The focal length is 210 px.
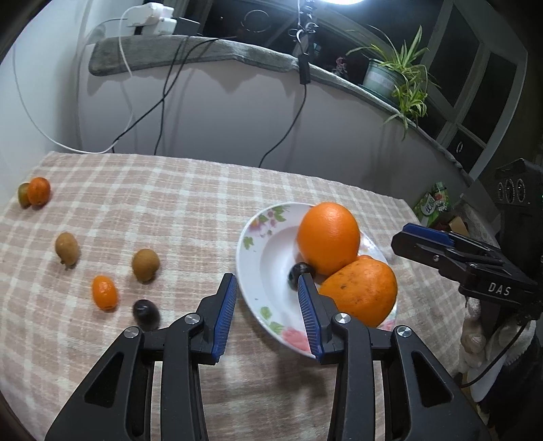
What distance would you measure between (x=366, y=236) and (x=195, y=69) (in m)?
0.412

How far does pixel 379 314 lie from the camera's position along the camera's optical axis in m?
0.124

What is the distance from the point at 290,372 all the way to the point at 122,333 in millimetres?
132

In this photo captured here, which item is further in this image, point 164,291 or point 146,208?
point 146,208

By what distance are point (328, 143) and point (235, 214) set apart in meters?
0.362

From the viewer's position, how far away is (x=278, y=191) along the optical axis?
30.5cm

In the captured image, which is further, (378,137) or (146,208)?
(378,137)

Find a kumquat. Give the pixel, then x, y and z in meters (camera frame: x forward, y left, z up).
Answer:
(104, 292), at (0.120, 0.127, -0.052)

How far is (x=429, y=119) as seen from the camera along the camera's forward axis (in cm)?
109.0

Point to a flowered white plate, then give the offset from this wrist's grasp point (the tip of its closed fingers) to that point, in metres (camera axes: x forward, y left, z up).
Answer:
(261, 257), offset (0.061, 0.005, 0.006)

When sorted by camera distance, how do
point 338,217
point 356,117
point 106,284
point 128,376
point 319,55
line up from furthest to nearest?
point 319,55
point 356,117
point 338,217
point 106,284
point 128,376

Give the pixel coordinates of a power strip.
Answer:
(149, 17)

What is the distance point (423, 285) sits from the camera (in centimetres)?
26.1

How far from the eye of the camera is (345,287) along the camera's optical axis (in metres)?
0.138

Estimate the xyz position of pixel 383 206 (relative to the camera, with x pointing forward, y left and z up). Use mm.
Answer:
(395, -247, 42)

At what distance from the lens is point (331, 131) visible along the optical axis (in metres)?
0.456

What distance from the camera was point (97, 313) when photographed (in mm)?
118

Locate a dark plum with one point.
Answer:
[299,273]

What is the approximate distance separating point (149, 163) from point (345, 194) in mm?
337

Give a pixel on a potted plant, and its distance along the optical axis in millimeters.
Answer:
[393,78], 379 millimeters

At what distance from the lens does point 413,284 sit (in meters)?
0.255

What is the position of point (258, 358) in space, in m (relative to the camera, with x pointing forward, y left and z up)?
(0.141, 0.007, -0.104)

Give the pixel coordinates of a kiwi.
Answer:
(23, 195)
